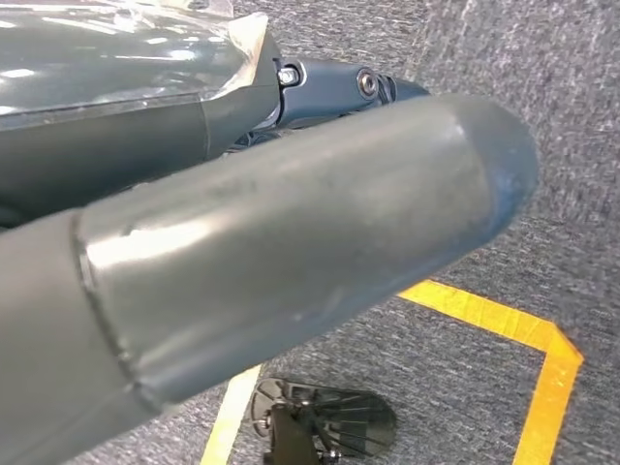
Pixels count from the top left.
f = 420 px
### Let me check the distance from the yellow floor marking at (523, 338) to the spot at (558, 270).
About 0.025 m

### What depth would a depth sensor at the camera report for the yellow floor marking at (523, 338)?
About 0.134 m

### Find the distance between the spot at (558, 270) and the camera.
About 0.133 m

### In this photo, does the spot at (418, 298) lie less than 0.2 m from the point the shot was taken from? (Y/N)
Y

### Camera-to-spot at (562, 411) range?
About 0.129 m

